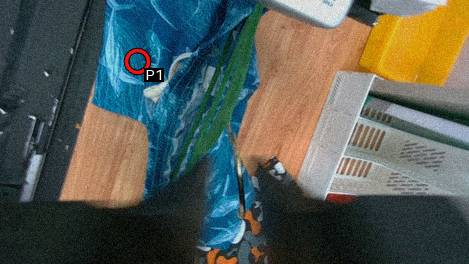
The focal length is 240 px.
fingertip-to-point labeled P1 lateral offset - 127 millimeters left
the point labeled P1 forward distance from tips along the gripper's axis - 194 millimeters
